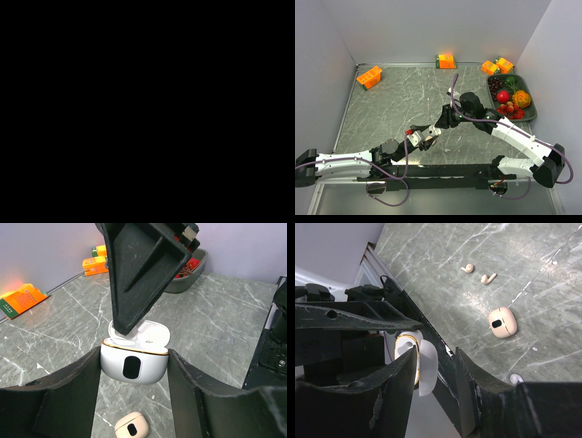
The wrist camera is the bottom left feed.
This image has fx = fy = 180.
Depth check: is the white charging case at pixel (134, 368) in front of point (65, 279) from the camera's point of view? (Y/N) Y
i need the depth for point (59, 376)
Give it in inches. 3.4
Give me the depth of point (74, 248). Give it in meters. 0.743
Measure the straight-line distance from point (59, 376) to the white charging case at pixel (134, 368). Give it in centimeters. 5.6
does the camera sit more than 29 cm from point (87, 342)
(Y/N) Y
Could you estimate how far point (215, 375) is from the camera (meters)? 0.358
